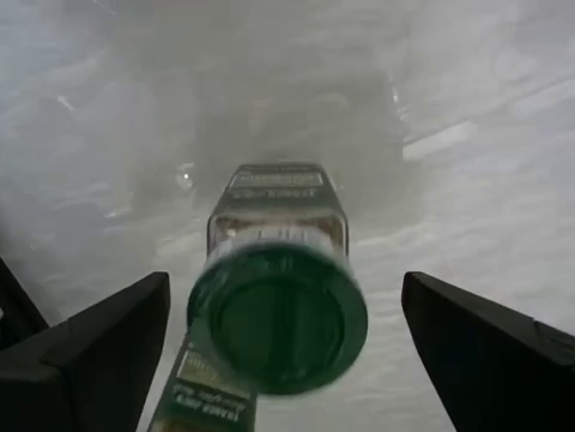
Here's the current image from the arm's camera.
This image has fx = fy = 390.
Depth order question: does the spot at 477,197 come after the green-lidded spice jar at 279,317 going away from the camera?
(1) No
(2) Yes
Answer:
(2)
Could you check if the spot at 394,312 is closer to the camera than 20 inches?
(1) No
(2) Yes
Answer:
(2)
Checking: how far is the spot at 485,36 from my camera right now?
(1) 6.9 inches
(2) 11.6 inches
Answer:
(1)
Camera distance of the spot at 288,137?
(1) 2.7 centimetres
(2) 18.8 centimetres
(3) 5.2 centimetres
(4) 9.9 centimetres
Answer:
(2)
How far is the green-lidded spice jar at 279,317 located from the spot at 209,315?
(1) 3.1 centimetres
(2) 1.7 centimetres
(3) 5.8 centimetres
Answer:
(2)
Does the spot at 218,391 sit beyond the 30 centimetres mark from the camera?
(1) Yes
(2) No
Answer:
(2)
